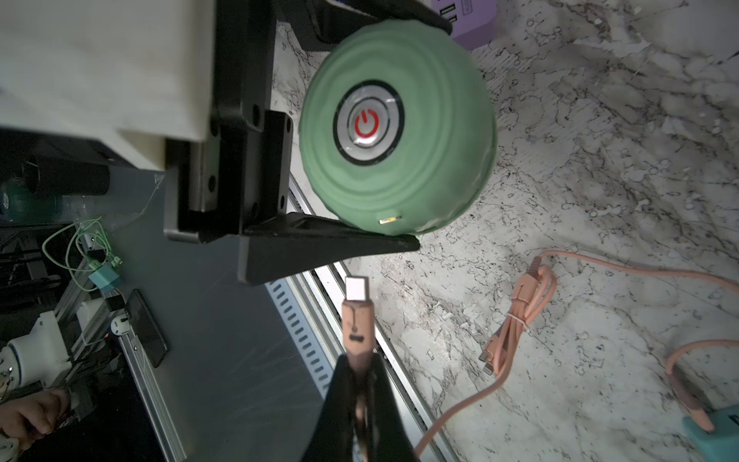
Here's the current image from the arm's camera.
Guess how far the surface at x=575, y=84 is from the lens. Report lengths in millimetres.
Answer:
~220 mm
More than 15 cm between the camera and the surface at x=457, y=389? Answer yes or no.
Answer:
yes
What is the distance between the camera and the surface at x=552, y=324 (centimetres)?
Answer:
~23.7 cm
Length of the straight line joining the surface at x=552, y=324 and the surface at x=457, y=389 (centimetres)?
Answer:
~11.3 cm
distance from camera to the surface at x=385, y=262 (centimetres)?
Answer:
~30.0 cm
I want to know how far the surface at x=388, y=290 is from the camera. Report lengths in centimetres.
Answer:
~30.2 cm
